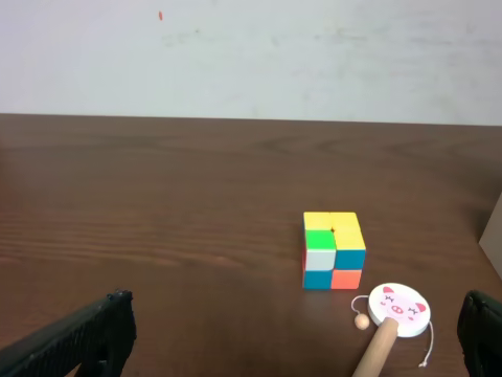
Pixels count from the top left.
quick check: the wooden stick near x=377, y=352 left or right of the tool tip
Right

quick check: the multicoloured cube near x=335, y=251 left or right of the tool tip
Right

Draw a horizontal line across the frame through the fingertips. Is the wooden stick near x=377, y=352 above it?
No

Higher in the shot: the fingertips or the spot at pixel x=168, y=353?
The fingertips

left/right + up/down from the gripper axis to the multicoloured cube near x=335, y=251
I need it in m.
Right: 0.035 m; down: 0.097 m

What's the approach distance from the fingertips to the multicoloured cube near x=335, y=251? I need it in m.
0.158 m

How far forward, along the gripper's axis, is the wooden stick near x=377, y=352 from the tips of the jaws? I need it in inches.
3.8 in

